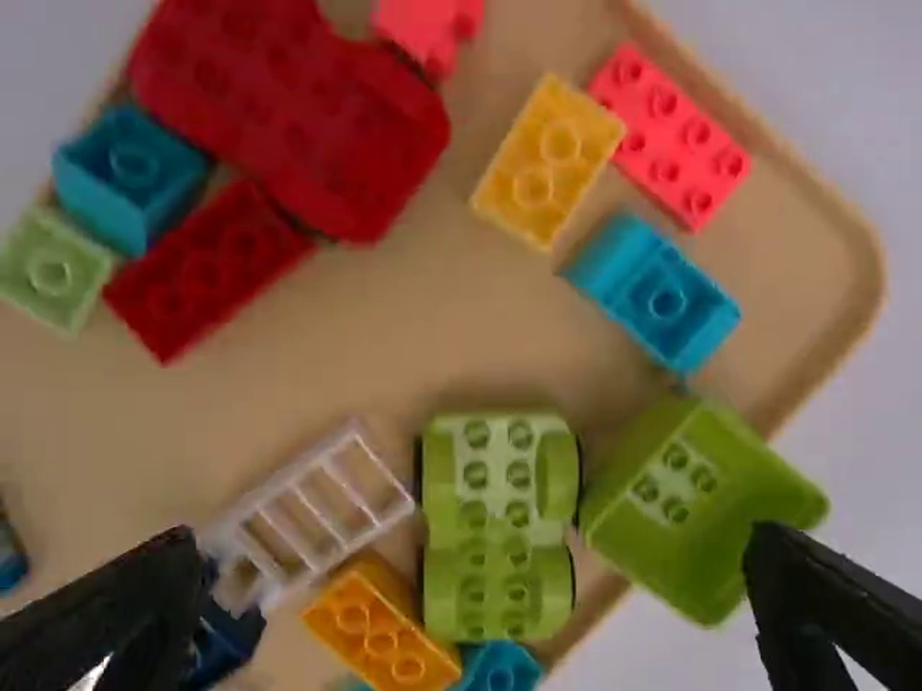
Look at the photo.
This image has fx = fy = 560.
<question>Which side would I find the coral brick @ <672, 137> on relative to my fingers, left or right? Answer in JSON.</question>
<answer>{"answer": "right"}</answer>
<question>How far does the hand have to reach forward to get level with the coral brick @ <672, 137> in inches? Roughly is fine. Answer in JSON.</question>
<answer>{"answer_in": 6}</answer>
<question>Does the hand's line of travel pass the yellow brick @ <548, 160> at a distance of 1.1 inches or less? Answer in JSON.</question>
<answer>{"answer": false}</answer>
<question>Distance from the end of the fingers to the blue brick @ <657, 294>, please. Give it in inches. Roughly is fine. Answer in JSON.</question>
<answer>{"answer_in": 5}</answer>
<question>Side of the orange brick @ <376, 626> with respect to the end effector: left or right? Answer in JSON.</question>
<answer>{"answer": "left"}</answer>
